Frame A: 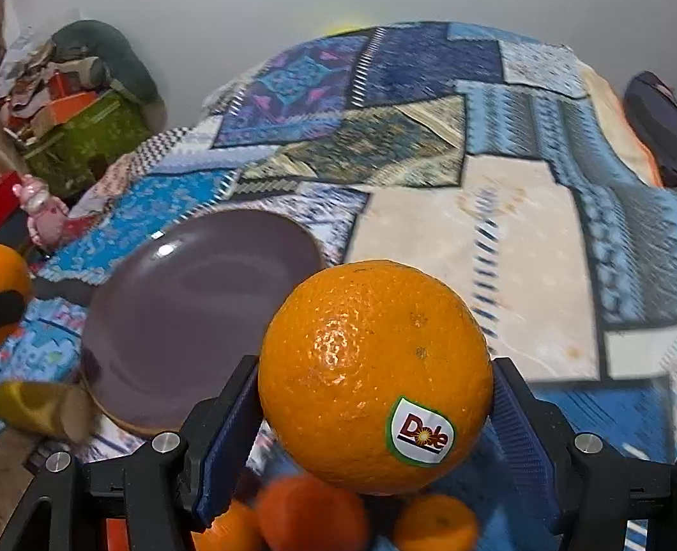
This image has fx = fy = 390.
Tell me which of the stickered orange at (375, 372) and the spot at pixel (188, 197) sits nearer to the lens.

the stickered orange at (375, 372)

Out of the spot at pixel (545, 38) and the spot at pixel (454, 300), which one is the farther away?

the spot at pixel (545, 38)

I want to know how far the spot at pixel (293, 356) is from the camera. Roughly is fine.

~97 millimetres

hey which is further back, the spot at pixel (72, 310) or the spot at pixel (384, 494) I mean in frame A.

the spot at pixel (72, 310)

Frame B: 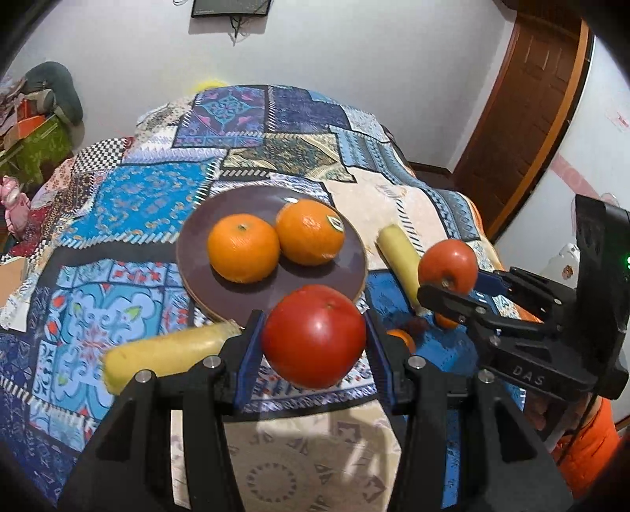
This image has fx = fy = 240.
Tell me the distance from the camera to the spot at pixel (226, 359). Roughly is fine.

~77 millimetres

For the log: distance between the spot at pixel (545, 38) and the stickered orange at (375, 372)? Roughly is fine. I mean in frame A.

~1504 millimetres

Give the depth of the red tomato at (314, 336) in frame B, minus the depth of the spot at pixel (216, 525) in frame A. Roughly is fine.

-53 millimetres

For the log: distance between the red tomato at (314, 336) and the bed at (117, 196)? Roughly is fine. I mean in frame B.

~357 millimetres

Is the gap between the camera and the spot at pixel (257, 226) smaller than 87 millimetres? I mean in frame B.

no

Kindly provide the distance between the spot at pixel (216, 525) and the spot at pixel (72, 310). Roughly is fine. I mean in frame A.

~274 millimetres

